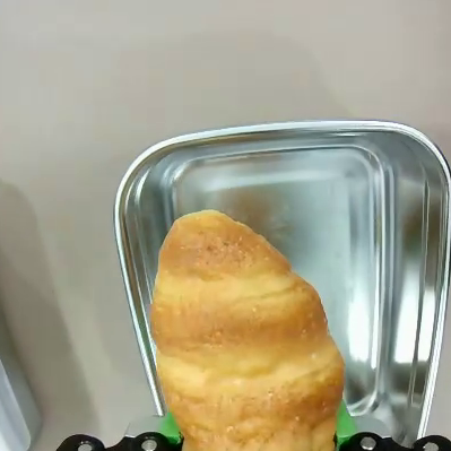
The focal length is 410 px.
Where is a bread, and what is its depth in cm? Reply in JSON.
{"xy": [245, 363], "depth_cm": 9.3}
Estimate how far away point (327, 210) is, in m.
0.198
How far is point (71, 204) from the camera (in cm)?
19.3
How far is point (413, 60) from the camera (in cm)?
17.1
